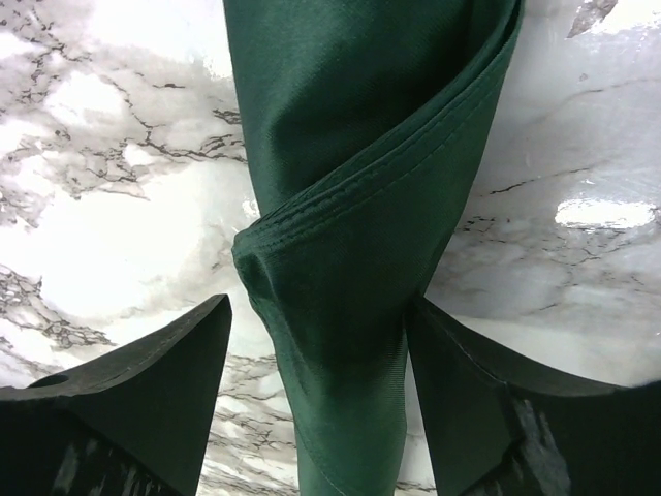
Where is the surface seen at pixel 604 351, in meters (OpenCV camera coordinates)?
(0.091, 0.034, 0.134)

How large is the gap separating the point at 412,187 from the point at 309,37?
4.2 centimetres

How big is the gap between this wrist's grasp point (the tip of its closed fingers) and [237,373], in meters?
0.094

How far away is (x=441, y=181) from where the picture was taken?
0.101m

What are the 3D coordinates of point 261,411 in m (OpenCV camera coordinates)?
(-0.040, 0.091, 0.227)

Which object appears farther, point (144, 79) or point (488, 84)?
point (144, 79)

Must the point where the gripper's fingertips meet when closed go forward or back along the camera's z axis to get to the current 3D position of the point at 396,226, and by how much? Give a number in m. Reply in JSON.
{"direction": "back", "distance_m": 0.045}

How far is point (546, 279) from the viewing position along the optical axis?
12.9 centimetres

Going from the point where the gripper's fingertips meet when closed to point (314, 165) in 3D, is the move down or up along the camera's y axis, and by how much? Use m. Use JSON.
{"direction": "up", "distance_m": 0.042}

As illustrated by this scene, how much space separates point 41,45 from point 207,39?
76 millimetres

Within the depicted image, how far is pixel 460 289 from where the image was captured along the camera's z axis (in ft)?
0.467

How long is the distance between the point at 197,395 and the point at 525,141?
0.115 metres

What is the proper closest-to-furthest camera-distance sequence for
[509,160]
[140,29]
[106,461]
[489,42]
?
1. [106,461]
2. [489,42]
3. [509,160]
4. [140,29]

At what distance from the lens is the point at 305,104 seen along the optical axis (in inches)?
3.84

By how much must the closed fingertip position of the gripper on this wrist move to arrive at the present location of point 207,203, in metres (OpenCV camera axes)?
(-0.045, -0.039, 0.014)

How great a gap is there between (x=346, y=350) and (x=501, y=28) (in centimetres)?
9.7

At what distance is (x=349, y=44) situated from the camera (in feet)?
0.296

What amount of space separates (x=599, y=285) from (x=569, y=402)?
0.096 metres

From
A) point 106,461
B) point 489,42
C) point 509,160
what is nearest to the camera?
point 106,461

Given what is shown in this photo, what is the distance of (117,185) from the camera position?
177mm

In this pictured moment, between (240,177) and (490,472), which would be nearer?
(490,472)

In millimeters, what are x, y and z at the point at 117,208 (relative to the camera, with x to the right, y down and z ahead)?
(-99, -19, 184)

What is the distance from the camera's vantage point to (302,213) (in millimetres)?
98

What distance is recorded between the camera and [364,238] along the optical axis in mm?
103

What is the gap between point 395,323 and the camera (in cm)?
13.2

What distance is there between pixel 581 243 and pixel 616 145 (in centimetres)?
3.0

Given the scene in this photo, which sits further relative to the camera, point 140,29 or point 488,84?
point 140,29
